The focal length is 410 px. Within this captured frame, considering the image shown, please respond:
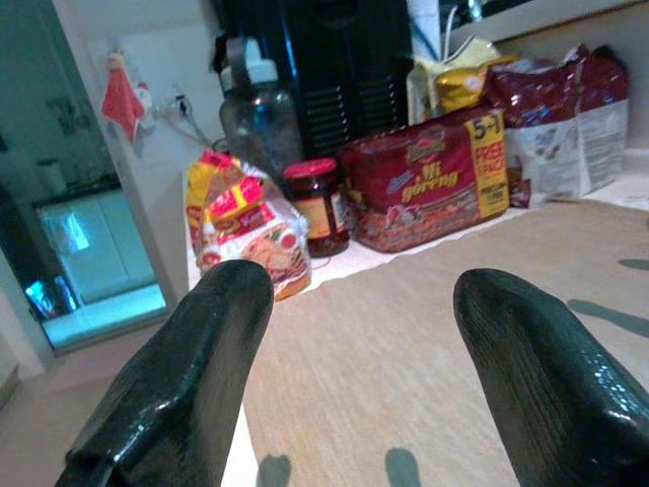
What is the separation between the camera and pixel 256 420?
0.805ft

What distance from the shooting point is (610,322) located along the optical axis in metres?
0.266

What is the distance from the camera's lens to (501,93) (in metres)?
0.463

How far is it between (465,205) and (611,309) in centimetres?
20.2

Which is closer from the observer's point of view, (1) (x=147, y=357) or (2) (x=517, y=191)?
(1) (x=147, y=357)

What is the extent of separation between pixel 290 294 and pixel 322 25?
0.391m

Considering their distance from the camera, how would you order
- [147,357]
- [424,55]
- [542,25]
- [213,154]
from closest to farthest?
[147,357] < [213,154] < [542,25] < [424,55]

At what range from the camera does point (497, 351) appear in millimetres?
83

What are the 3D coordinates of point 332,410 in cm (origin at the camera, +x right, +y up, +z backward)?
(0.2, -9.8, -24.1)

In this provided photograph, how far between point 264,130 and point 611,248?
1.202 feet

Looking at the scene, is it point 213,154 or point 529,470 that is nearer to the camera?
point 529,470

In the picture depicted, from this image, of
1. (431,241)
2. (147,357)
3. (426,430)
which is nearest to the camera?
(147,357)

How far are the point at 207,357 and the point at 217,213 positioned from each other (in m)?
0.302

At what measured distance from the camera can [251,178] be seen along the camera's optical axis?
373 millimetres

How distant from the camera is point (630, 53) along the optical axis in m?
0.483

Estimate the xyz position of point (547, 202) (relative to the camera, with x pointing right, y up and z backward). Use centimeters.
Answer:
(25.6, 4.8, -47.9)

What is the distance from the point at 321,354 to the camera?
0.295 m

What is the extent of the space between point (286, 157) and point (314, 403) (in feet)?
1.037

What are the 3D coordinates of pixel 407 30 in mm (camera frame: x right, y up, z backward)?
(119, 319, -616)

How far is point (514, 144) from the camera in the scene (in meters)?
0.467

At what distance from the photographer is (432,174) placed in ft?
1.418

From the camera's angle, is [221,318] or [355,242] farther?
[355,242]

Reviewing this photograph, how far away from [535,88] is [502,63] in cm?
6.9
